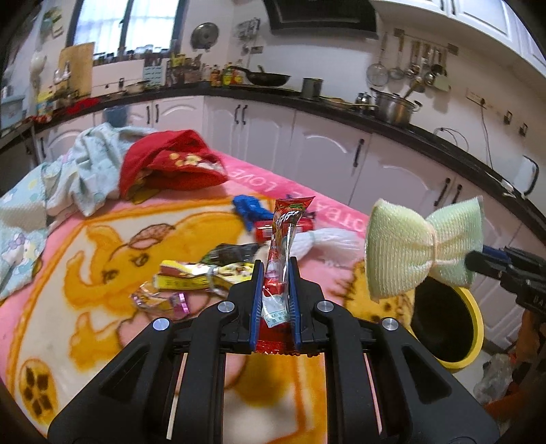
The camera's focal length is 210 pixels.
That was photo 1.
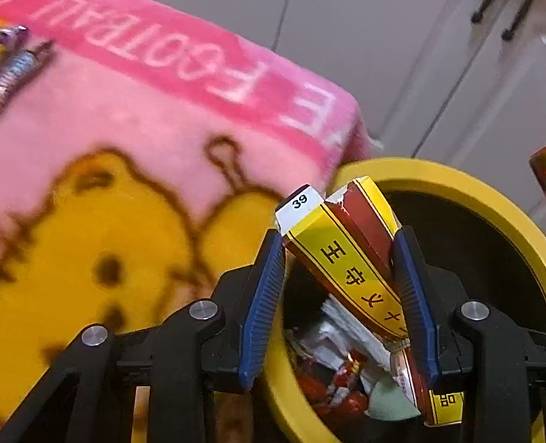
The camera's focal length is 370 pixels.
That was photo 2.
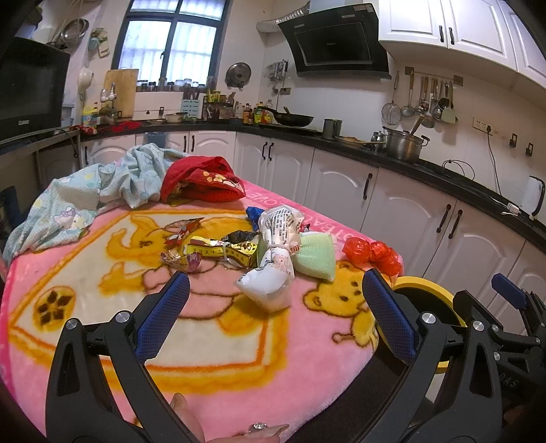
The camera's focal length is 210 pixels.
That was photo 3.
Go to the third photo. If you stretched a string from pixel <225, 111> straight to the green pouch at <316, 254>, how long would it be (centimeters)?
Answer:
202.9
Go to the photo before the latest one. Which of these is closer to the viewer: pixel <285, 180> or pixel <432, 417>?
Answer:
pixel <432, 417>
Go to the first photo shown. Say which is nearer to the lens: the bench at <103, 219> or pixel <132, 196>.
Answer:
bench at <103, 219>
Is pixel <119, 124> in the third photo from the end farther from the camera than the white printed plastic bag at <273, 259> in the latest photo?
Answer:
Yes.
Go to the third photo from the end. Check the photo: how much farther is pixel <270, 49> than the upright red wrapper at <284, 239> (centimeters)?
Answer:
128.6
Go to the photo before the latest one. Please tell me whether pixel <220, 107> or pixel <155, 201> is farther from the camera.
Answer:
pixel <220, 107>
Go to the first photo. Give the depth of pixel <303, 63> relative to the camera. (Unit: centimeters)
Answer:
129.0
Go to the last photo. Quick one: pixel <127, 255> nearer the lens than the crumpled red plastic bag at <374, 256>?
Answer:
Yes.
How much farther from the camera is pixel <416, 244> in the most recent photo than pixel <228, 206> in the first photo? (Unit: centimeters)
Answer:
36.8
